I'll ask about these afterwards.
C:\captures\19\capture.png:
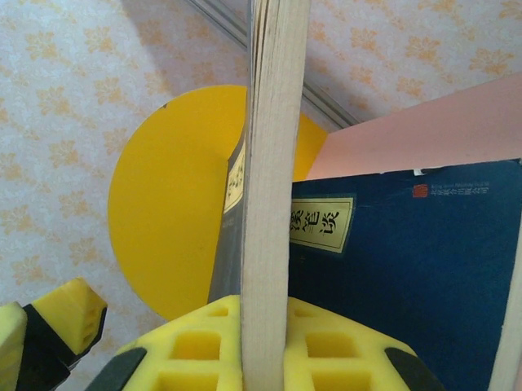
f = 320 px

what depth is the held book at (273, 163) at 6.3 cm
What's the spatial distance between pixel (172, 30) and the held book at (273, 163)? 68.1 cm
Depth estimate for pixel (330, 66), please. 64.2 cm
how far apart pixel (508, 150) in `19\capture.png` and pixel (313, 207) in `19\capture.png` 9.6 cm
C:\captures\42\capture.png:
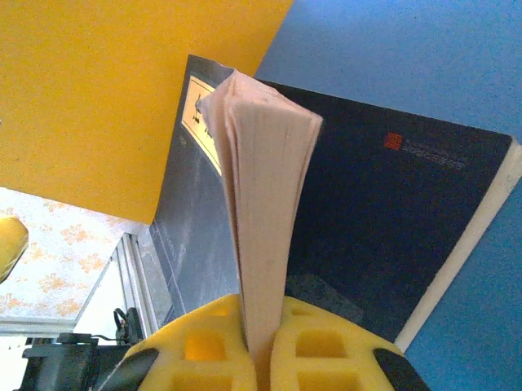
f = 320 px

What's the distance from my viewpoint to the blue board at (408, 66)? 14.1 cm
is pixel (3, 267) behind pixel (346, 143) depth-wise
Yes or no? yes
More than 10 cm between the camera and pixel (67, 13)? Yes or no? yes
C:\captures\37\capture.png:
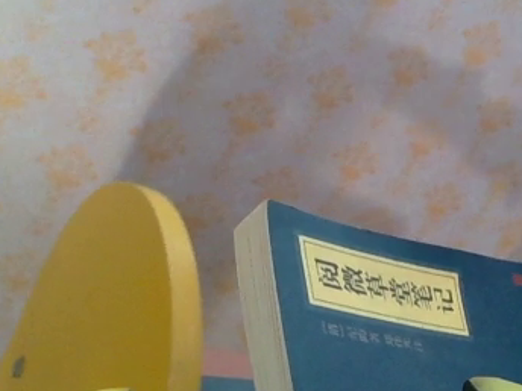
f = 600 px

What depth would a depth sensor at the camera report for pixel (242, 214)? 66.9 cm
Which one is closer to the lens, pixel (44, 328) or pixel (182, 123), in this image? pixel (44, 328)
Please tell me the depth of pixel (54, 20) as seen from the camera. 53.2 cm
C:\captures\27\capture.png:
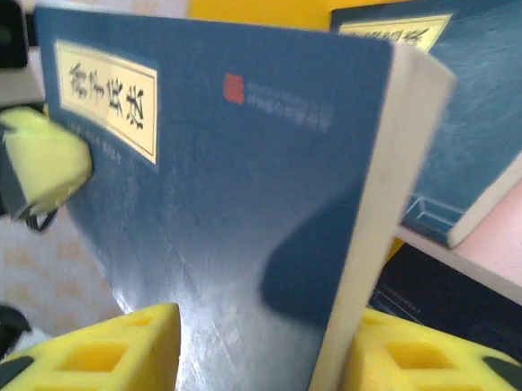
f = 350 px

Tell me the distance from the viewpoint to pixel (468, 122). 14.4 cm
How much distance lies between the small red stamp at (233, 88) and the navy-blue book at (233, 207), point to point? 2.8 cm
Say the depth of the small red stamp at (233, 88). 7.7 cm
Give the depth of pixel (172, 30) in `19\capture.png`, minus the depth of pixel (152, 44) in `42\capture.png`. 44.0 cm
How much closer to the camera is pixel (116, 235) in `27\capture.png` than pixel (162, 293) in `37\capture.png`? 5.4 cm
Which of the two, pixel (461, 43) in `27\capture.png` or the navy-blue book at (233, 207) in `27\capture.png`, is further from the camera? pixel (461, 43) in `27\capture.png`
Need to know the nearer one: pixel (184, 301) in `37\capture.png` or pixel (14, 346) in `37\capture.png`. pixel (184, 301) in `37\capture.png`
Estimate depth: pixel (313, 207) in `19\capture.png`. 18.8 cm
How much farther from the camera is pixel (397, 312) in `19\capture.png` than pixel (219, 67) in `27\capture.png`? 3.9 cm
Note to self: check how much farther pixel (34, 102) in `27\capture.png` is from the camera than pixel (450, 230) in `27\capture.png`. 8.2 cm
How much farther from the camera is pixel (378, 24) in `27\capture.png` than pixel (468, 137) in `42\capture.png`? 13.7 cm
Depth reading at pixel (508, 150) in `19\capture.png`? 13.5 cm
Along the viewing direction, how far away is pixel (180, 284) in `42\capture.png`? 17.9 cm
